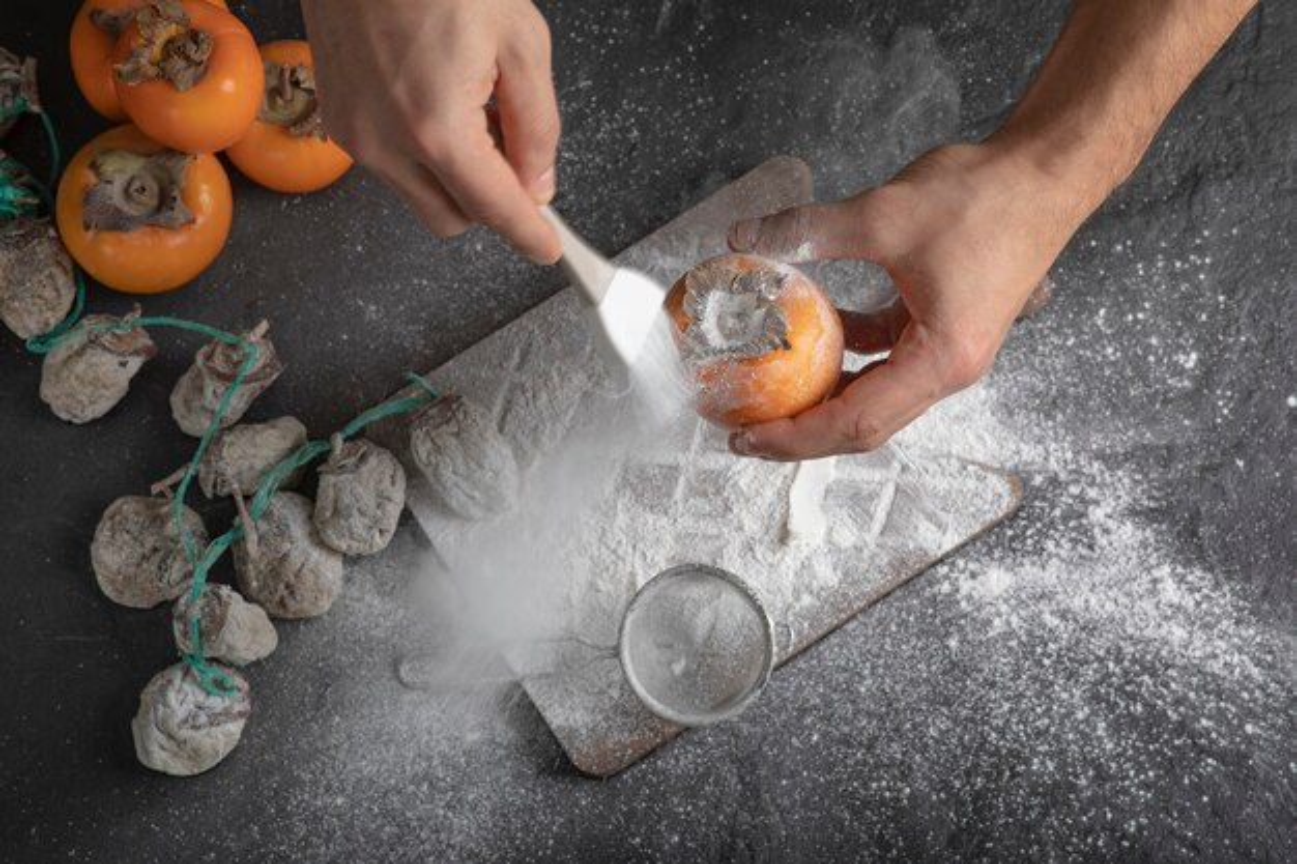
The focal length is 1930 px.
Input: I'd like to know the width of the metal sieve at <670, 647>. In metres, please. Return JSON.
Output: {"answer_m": 0.066}
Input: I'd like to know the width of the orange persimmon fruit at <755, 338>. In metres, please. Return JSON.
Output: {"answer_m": 0.072}
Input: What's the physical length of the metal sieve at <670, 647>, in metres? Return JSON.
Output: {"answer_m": 0.167}
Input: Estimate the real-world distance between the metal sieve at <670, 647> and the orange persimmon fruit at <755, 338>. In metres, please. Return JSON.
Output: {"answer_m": 0.169}
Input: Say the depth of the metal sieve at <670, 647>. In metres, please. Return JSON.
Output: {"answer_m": 0.852}
